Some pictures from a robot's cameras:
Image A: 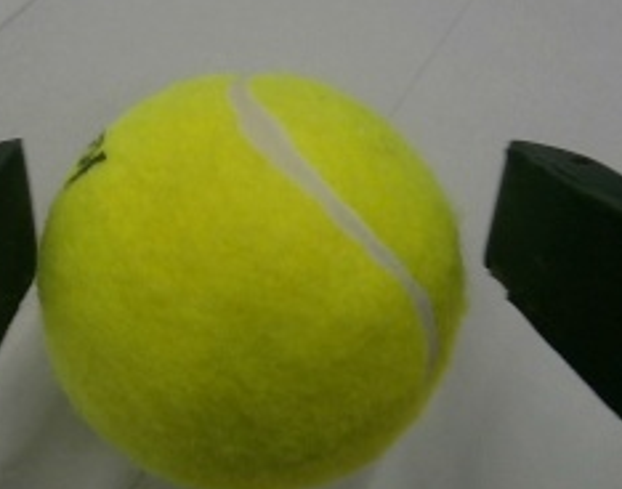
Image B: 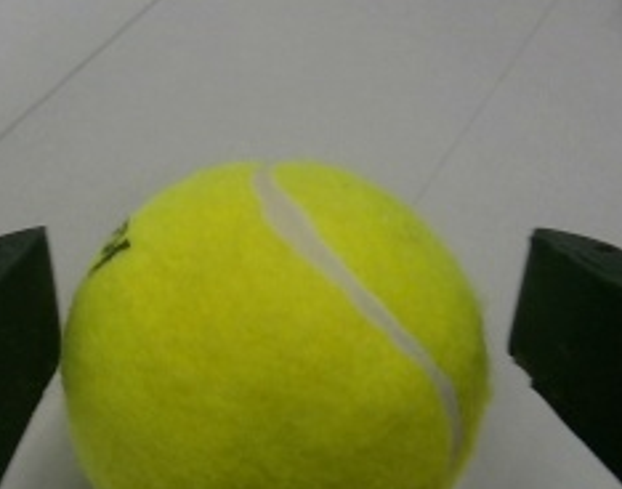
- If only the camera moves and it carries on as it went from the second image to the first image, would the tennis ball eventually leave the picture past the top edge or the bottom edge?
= the top edge
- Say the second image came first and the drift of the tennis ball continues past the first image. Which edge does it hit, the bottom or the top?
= the top
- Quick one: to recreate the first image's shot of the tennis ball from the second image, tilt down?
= yes
